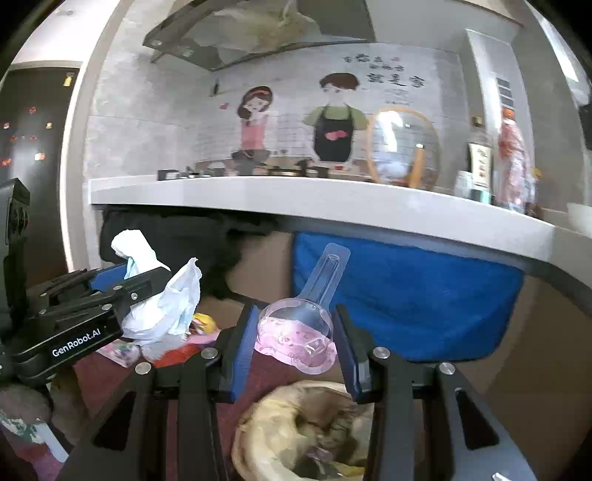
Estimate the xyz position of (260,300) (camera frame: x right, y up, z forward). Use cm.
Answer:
(-6.1, -8.8, 39.5)

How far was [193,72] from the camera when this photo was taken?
0.911 metres

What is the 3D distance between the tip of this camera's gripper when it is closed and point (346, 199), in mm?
186

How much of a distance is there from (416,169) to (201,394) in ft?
2.409

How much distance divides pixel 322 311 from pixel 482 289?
266 millimetres

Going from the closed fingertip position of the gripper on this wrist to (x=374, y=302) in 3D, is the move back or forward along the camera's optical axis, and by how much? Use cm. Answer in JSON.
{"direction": "forward", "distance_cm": 16.8}

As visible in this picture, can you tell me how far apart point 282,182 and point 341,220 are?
0.312ft

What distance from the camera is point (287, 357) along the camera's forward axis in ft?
0.372

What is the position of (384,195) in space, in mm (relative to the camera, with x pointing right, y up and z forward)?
(108, 66, 252)

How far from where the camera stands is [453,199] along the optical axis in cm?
21.6

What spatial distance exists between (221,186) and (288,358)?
1.001 ft

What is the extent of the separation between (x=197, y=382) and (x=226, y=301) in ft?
1.291

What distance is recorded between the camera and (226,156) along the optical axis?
1024 mm

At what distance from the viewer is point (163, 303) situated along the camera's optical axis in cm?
12.8

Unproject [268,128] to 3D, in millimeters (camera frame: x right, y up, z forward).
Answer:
(-117, 545, 904)

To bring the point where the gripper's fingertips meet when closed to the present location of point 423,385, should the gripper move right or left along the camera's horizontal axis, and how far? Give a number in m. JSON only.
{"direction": "right", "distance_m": 0.045}

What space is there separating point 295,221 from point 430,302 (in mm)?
227

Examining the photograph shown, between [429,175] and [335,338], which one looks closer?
[335,338]

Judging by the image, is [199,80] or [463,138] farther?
[199,80]

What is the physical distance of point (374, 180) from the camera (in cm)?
67.4

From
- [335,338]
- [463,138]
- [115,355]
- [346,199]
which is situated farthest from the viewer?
[463,138]

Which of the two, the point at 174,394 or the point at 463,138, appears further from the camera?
the point at 463,138

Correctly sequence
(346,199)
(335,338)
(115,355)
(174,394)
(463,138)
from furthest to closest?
(463,138), (115,355), (346,199), (335,338), (174,394)

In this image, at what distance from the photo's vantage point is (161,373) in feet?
0.220

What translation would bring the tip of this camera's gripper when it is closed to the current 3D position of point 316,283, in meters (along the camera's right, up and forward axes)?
(0.013, 0.015, 0.017)

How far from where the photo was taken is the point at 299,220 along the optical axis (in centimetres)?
33.3

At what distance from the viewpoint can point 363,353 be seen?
77mm
